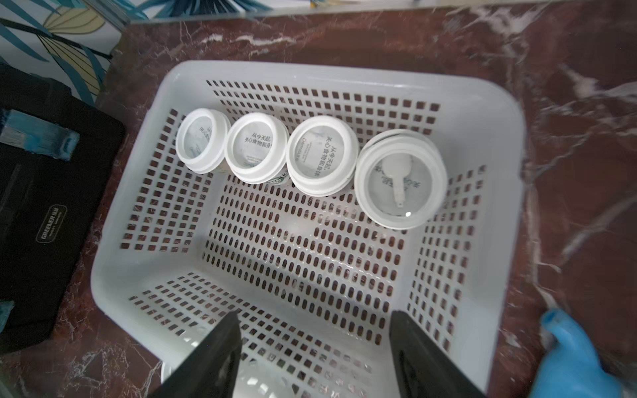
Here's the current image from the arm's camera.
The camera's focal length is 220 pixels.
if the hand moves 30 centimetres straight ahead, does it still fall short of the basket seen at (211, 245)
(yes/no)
no
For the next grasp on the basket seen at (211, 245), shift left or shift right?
left
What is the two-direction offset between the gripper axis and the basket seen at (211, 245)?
14.9 centimetres left / 11.5 centimetres down
